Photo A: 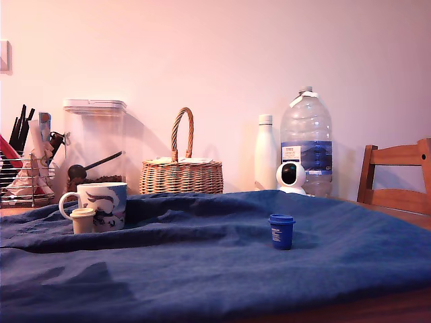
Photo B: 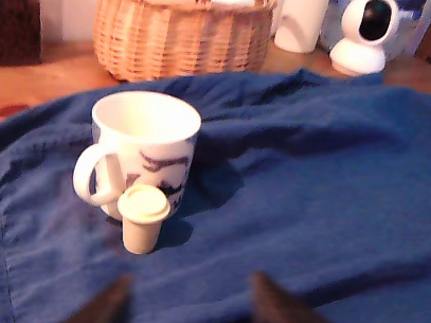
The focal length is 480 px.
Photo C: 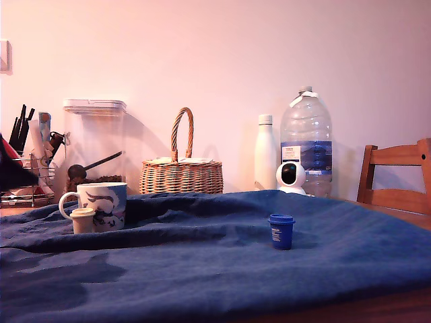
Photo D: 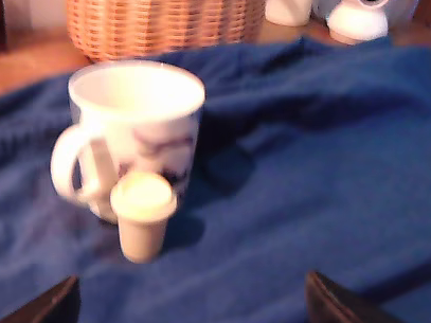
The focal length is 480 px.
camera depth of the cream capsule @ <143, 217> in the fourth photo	246 mm
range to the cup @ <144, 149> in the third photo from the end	332 mm
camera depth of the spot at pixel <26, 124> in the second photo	415 mm
